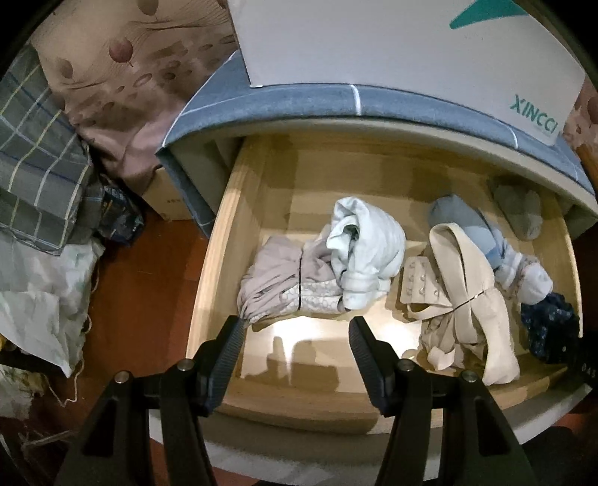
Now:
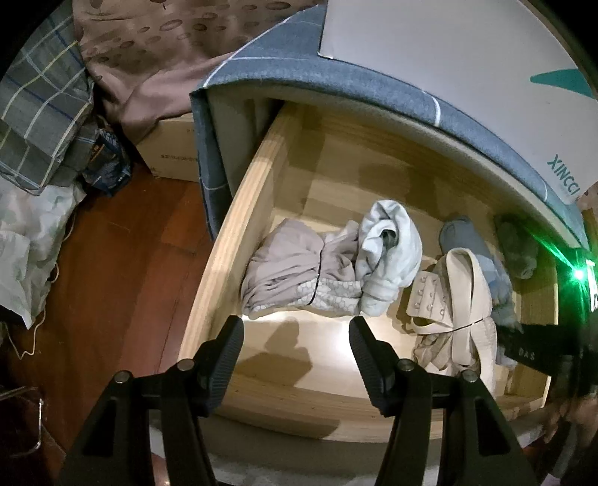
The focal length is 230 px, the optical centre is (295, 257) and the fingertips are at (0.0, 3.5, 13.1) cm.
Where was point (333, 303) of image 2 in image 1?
[318, 304]
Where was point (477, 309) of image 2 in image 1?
[473, 282]
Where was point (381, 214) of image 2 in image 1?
[344, 211]
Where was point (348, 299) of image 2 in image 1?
[330, 298]
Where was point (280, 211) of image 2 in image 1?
[267, 231]
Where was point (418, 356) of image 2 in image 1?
[425, 343]
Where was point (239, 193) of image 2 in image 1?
[216, 224]
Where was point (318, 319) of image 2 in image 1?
[318, 322]
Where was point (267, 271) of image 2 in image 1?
[253, 285]
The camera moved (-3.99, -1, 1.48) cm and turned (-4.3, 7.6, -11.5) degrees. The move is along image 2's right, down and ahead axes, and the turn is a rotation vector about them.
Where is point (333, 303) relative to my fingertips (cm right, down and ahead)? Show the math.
Same point in image 1: (318, 304)
Lens distortion: small
Without the rotation = (318, 304) rotated by (4.3, -7.6, 11.5) degrees = (280, 287)
Shift in x = 280 - 333 = -53 px
Pixels from centre = 280 - 295 = -15 px
Depth = (focal length * move right - pixels from centre * move ahead) / shift = (230 * (-3.99) - (-15) * 1.48) / (-53) = (-917.7 - (-22.2)) / (-53) = -895.5 / (-53) = 16.9 cm
Right of the camera: about 2.9 cm
Down from the camera: about 3.5 cm
From the fingertips = (right, down, depth) - fingertips = (2.9, 3.5, 16.9) - (0.0, 3.5, 13.1) = (2.9, 0.0, 3.8) cm
Between the fingers? no
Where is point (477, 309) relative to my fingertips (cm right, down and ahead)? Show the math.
Same point in image 1: (473, 282)
Lens distortion: too large to triangulate
Estimated depth: about 15.2 cm
Right of the camera: about 16.0 cm
Down from the camera: about 4.6 cm
From the fingertips = (right, down, depth) - fingertips = (16.0, 4.6, 15.2) - (0.0, 3.5, 13.1) = (16.0, 1.1, 2.1) cm
Between the fingers? no
